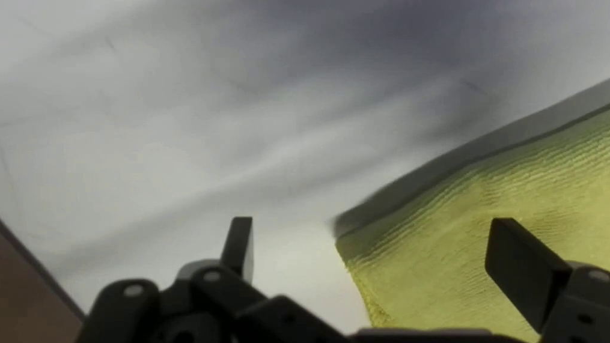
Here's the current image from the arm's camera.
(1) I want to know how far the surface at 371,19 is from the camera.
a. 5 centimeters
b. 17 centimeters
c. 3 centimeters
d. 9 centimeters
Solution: b.
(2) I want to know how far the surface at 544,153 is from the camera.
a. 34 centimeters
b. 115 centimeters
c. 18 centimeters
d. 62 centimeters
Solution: c.
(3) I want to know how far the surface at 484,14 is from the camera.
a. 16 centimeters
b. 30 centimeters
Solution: a.
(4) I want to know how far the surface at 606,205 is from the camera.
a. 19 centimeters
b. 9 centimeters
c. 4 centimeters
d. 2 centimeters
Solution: a.
